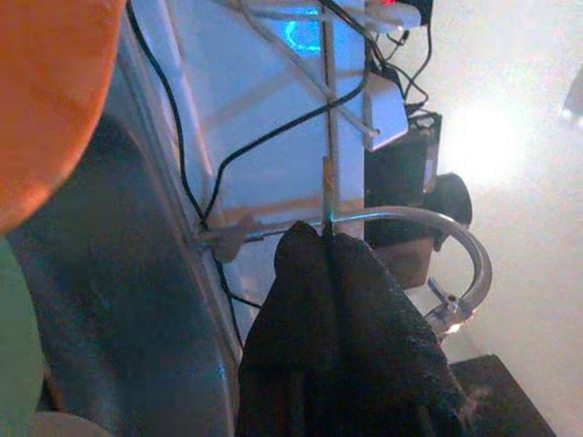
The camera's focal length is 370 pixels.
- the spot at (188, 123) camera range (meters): 0.434
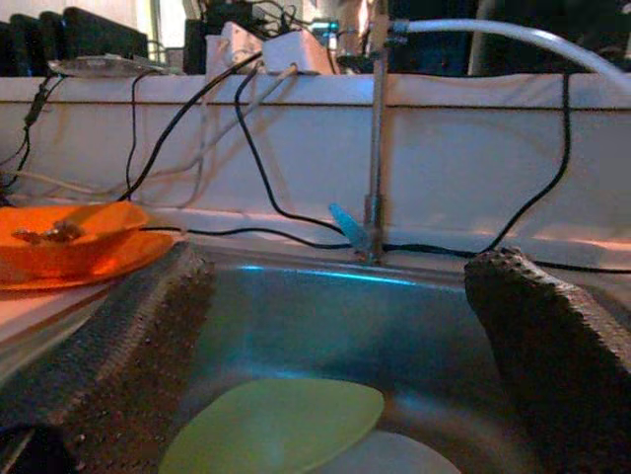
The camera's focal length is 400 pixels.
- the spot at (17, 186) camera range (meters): 0.715
